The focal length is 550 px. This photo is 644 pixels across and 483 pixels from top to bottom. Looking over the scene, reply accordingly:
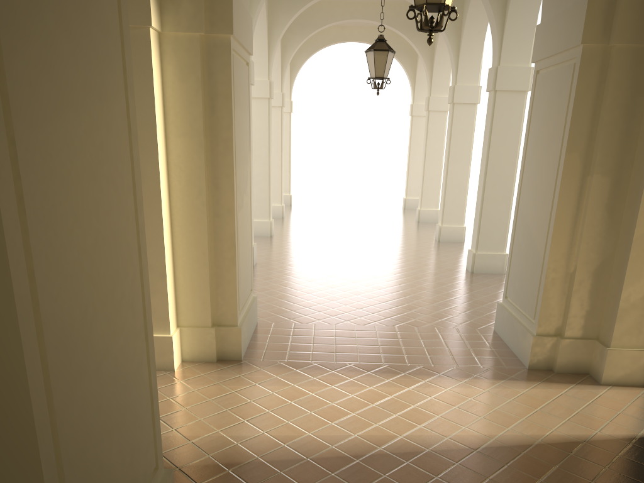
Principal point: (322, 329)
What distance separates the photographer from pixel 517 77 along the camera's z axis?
1042 centimetres

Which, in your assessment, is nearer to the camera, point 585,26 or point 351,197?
point 585,26

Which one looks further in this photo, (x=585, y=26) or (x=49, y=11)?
(x=585, y=26)

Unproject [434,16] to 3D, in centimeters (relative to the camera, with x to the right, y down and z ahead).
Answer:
(278, -770, 1356)

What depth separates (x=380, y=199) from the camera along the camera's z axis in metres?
25.8

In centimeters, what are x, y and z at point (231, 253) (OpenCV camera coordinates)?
(-105, -88, 638)

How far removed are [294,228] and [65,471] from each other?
15.0m

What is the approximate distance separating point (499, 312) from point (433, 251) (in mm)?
6220

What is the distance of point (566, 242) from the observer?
20.6 ft

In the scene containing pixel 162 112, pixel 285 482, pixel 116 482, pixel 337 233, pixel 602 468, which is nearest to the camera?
pixel 116 482

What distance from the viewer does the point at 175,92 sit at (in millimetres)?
5734

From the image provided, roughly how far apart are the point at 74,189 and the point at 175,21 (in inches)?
160

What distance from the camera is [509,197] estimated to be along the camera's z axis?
11.2 m

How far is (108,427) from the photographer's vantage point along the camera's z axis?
9.00 ft

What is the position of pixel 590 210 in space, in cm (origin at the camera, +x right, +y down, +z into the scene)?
(296, -130, 606)

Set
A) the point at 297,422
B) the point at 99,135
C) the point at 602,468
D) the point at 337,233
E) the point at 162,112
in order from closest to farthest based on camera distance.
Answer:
the point at 99,135, the point at 602,468, the point at 297,422, the point at 162,112, the point at 337,233

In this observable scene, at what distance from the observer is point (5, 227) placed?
71.6 inches

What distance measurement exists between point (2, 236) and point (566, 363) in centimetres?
628

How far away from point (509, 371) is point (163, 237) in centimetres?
430

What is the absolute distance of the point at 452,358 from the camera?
23.0ft

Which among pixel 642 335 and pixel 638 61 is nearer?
pixel 638 61

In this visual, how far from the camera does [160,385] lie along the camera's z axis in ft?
19.7

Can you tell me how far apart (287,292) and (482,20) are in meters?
8.78
